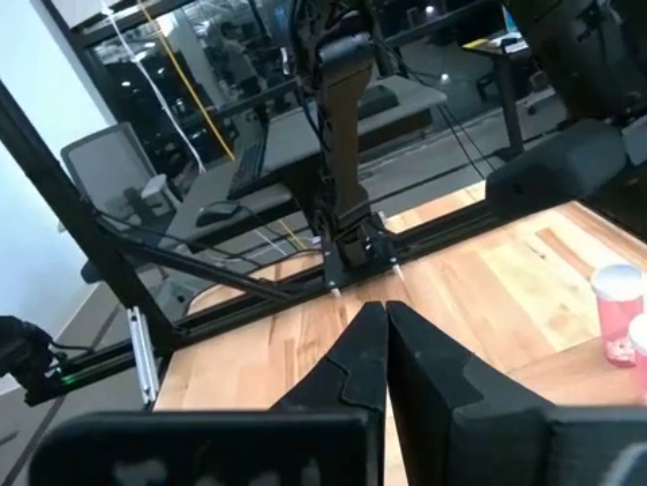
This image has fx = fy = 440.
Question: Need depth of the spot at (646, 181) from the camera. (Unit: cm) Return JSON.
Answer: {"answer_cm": 21.4}

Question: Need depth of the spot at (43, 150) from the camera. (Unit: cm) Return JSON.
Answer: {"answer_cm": 62.5}

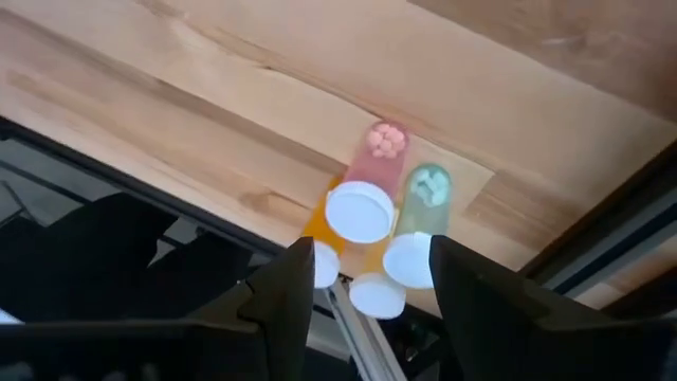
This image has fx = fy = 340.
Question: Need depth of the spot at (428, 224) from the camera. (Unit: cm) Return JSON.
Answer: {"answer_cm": 15.2}

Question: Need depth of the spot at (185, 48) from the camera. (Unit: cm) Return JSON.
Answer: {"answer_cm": 18.1}

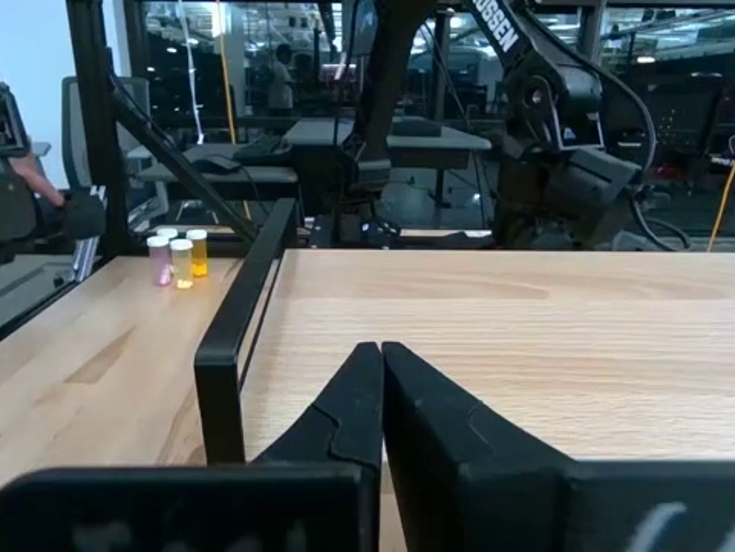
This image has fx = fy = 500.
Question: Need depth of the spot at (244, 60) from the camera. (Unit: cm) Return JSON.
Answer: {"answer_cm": 348.4}

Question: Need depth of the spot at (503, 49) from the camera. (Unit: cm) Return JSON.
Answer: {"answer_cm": 52.7}

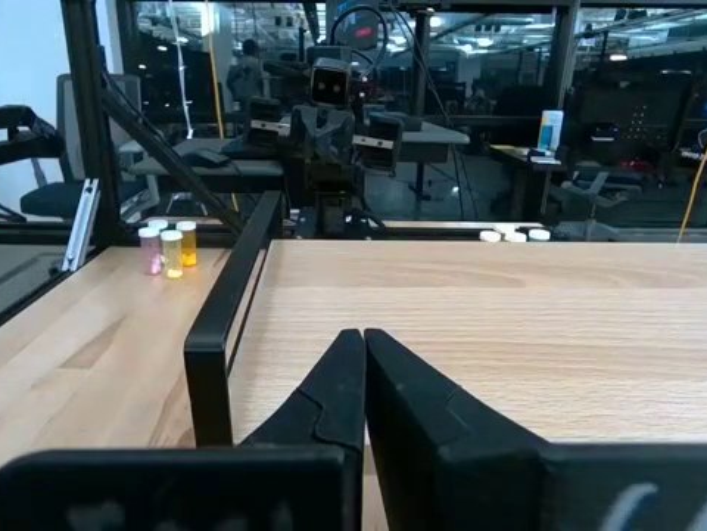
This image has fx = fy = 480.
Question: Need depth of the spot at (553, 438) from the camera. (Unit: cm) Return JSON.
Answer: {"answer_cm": 14.7}

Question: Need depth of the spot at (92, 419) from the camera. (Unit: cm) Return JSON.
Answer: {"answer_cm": 35.5}

